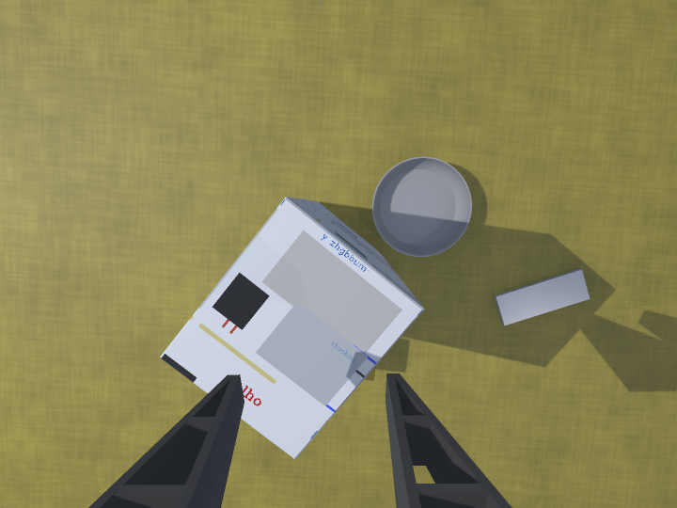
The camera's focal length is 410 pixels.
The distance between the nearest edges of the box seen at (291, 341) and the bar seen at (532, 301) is 11.7 centimetres.
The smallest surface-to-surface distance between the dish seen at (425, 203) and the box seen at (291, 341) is 1.0 centimetres.
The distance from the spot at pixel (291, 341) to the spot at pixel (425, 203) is 23.6 centimetres.
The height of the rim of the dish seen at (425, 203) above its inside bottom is 1.8 centimetres.
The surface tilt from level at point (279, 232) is 0 degrees.
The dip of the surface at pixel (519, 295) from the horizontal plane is 1 degree.
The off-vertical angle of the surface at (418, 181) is 90 degrees.
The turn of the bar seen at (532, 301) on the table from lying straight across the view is 18 degrees.
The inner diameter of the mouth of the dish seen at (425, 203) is 8.3 centimetres.
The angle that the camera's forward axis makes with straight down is 7 degrees.
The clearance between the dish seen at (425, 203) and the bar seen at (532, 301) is 6.8 centimetres.
